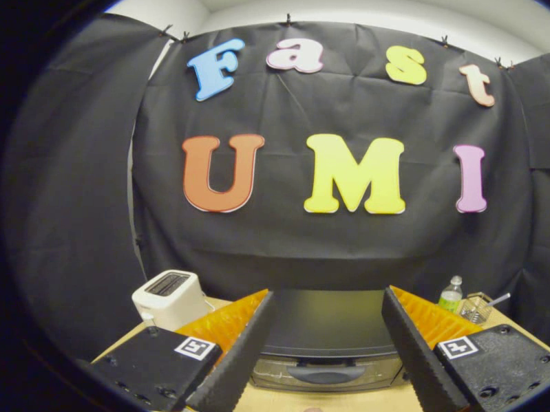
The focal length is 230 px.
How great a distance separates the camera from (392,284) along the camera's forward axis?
0.634m

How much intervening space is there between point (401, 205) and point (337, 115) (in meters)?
0.424

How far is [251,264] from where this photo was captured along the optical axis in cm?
71.1

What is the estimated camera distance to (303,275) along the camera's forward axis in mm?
679

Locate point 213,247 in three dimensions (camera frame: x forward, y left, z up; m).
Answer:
(0.734, 0.212, -0.158)

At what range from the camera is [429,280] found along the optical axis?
61.2cm

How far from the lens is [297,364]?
24.2 cm

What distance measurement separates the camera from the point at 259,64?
29.83 inches

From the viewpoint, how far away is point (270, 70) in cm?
75.0

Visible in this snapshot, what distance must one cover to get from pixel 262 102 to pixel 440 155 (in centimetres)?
69.4

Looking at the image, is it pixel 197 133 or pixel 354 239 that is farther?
pixel 197 133

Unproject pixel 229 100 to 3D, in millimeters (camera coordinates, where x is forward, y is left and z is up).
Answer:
(768, 198, 457)

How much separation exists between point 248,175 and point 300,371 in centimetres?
63.4

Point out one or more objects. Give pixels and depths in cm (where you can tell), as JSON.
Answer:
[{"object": "toaster oven", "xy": [326, 342], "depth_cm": 26.9}, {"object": "wooden table", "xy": [359, 411]}, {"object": "handle", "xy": [325, 372], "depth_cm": 22.6}, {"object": "white pop-up toaster", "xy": [168, 298], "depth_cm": 43.4}, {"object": "small wire basket", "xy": [476, 307]}, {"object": "clear plastic bottle", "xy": [451, 295]}]

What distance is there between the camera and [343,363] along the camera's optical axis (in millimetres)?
230

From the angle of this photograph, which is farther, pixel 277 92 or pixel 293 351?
pixel 277 92

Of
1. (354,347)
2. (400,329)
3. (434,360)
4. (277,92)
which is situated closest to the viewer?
(434,360)

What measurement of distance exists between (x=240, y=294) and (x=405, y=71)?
118.8cm
